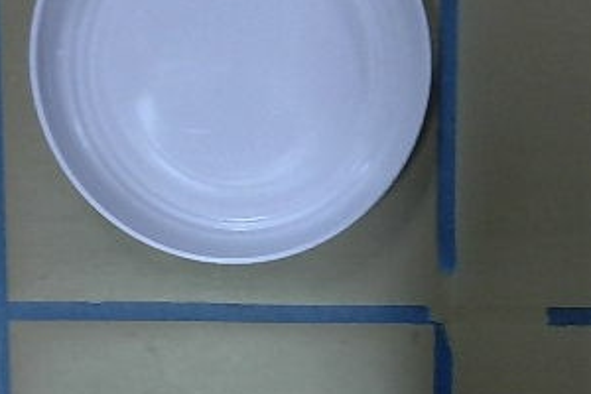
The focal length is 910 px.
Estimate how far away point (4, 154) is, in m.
0.483
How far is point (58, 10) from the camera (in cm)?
45.9
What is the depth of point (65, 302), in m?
0.491
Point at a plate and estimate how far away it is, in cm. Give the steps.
Location: (231, 30)
Edges: (30, 60), (430, 60)
Apparent size = 430 - 30 = 400 px
Real size ≈ 20.1 cm
Distance from the camera = focal length · real size / apparent size = 910 · 20.1 / 400 = 45.7 cm
